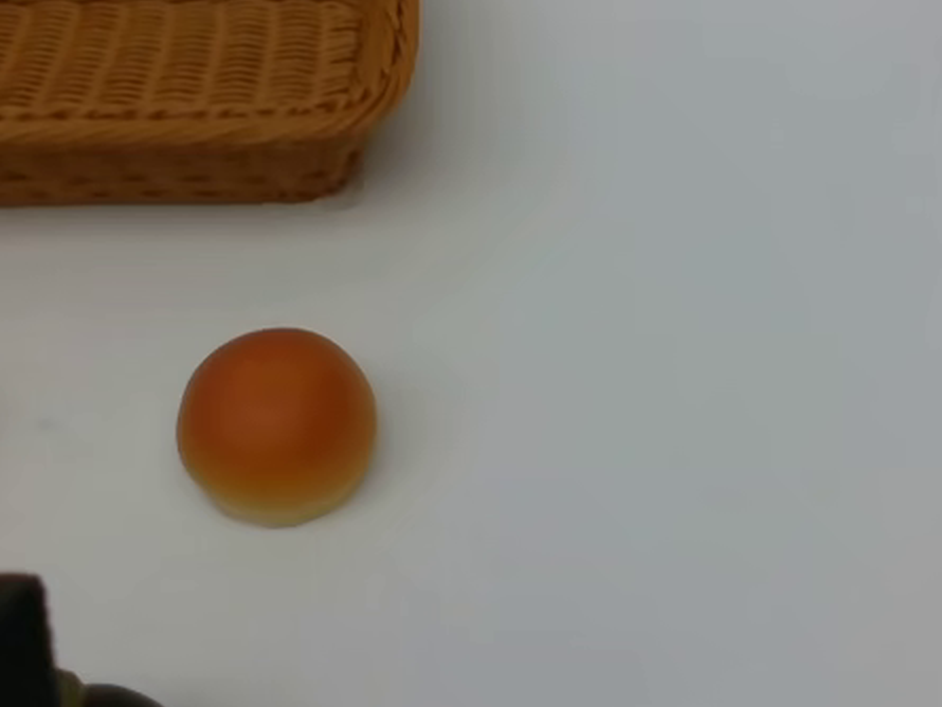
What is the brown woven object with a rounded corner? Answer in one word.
Basket

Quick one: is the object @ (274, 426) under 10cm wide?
yes

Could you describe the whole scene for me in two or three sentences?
The view looks down on a plain white surface with a smooth, round, bun-like item that is orange-brown on top and paler at its lower edge. Part of a brown woven basket shows at the top left, and a dark object pokes in at the bottom left corner. The right side of the surface is empty.

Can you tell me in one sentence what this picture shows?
A round, golden-brown item that looks like a bread bun sits on a white surface near a brown woven basket.

